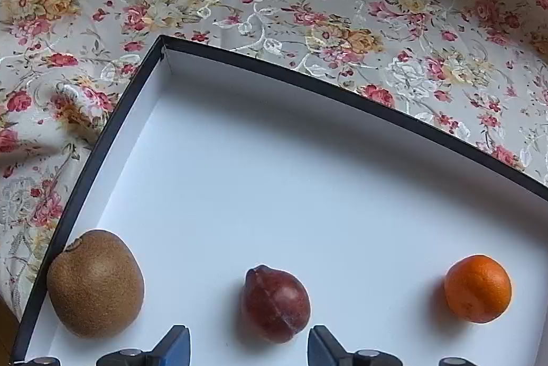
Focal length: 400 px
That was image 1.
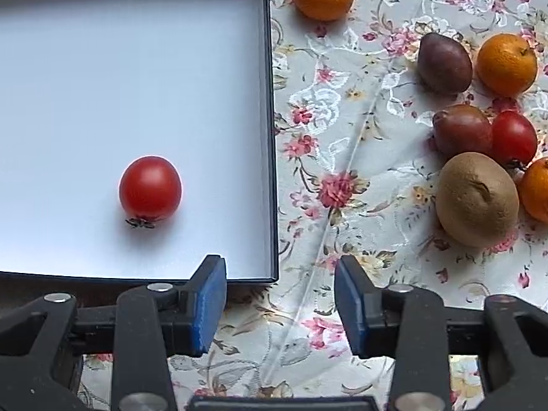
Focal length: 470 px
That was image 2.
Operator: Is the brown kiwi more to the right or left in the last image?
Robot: right
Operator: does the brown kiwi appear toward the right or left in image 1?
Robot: left
